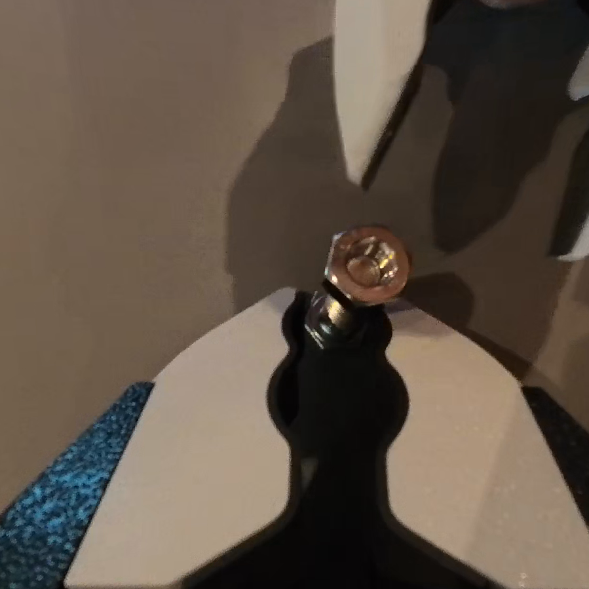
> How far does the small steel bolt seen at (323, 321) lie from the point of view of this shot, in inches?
~5.4 inches.
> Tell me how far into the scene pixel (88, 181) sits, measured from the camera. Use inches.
~6.1 inches.
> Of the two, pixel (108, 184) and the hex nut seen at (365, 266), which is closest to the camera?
The hex nut seen at (365, 266).
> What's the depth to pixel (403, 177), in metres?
~0.168 metres.
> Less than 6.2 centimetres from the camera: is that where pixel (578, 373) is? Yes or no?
No.
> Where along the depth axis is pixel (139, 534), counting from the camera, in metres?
~0.069 metres.
